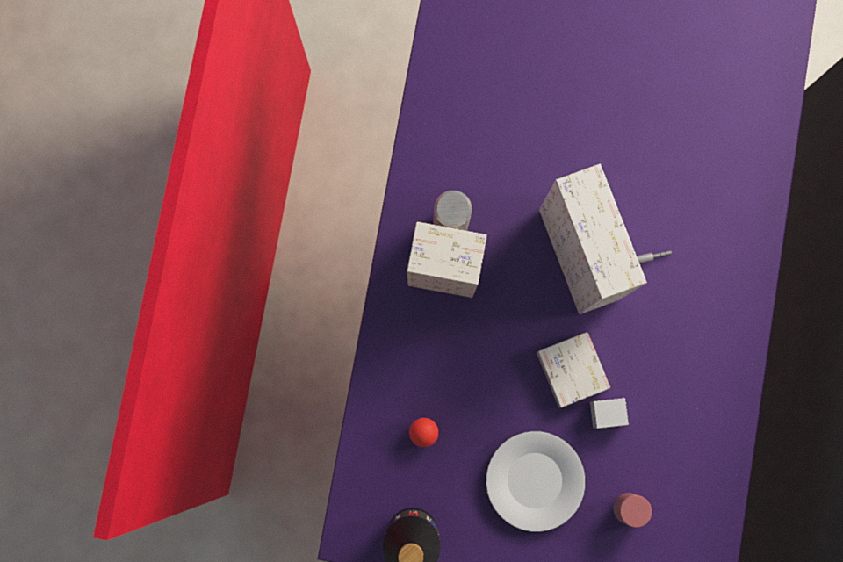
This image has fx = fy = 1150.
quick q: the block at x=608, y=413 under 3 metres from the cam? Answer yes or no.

yes

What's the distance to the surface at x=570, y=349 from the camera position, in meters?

about 1.70 metres

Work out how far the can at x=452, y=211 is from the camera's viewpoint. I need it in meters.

about 1.62 metres

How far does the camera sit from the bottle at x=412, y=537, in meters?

about 1.47 metres

